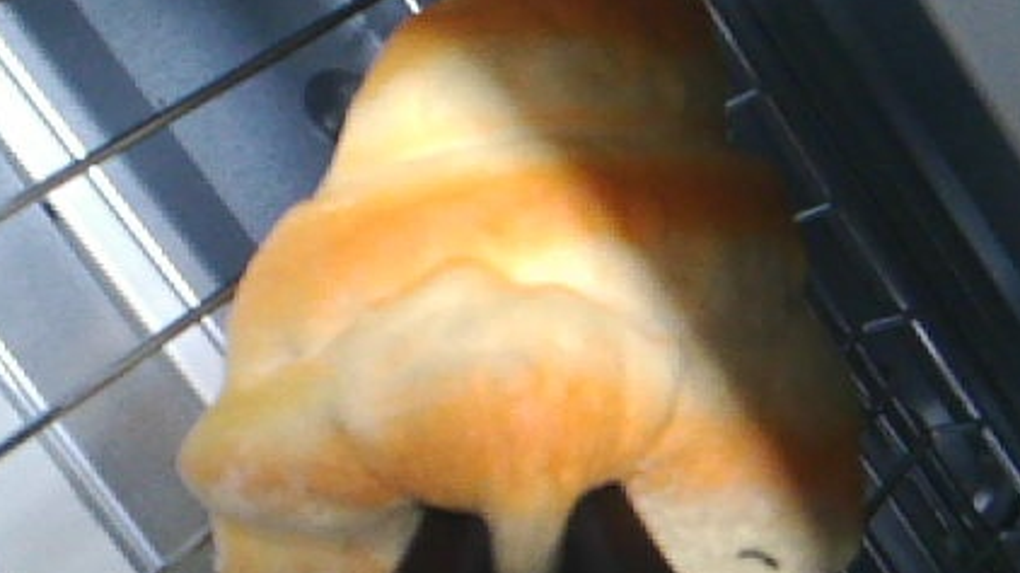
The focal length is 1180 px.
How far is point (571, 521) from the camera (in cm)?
10.5
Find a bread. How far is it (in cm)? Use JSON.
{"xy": [532, 293], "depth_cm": 11.3}
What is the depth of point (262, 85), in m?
0.21
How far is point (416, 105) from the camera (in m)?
0.14
